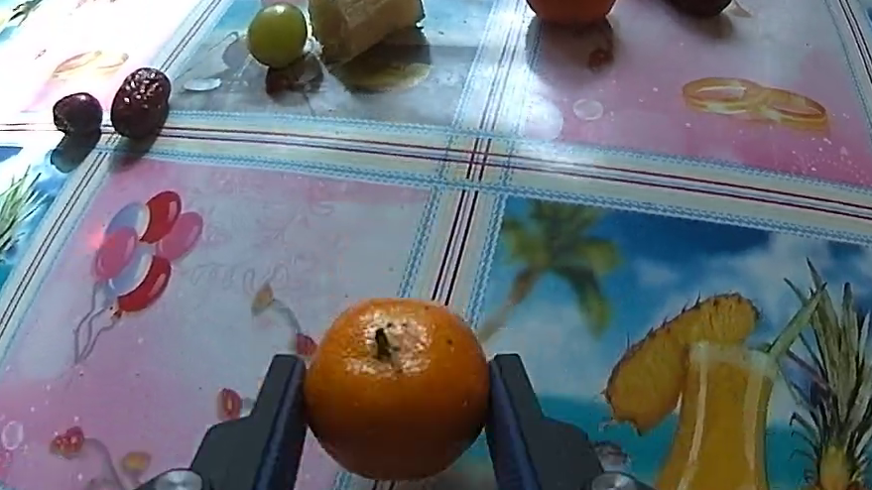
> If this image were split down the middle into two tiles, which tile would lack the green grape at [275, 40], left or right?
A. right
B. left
A.
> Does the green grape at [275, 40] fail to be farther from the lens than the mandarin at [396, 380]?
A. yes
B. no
B.
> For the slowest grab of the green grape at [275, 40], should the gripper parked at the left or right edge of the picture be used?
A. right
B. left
A.
